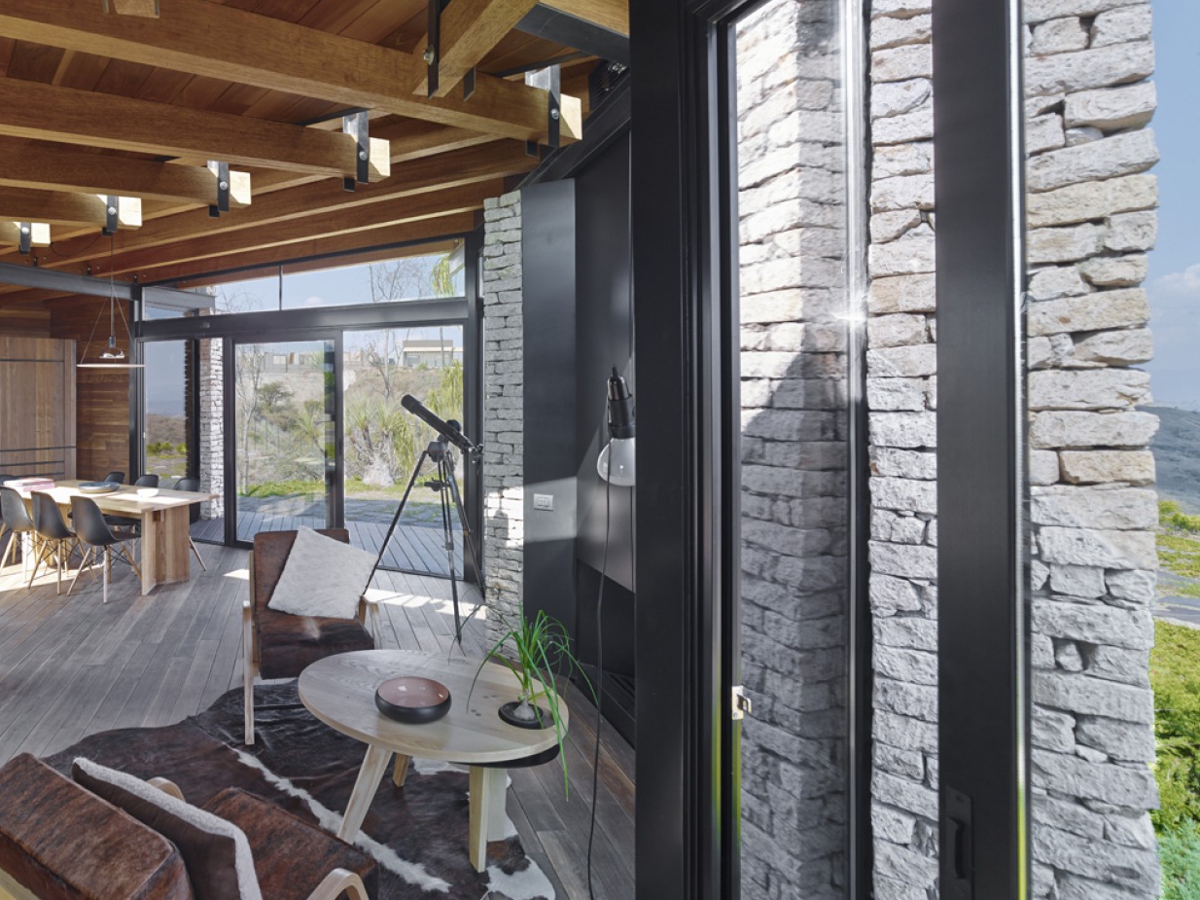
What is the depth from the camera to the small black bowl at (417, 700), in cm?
267.9
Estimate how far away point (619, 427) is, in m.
1.96
